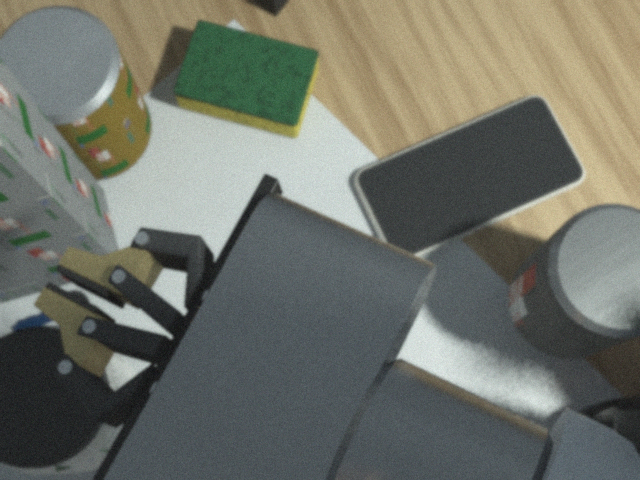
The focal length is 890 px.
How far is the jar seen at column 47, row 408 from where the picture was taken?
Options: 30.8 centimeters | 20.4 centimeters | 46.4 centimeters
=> 46.4 centimeters
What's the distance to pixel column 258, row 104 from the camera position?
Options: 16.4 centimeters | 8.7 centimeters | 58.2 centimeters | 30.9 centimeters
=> 58.2 centimeters
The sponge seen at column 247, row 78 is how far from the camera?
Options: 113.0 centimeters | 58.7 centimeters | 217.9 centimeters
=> 58.7 centimeters
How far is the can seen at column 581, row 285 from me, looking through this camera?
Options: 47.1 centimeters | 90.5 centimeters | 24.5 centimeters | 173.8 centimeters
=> 47.1 centimeters
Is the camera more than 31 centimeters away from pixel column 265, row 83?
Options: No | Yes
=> Yes
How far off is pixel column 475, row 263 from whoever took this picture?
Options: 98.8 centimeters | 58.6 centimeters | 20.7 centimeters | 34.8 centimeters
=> 58.6 centimeters
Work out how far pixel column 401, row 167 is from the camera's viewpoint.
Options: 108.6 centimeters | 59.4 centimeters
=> 59.4 centimeters
